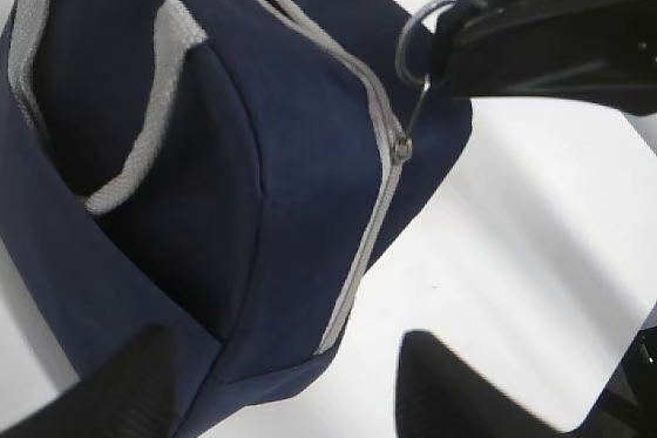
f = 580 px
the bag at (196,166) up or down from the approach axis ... Up
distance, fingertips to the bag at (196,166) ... 4 in
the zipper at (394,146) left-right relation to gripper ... Right
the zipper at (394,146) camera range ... 8 in
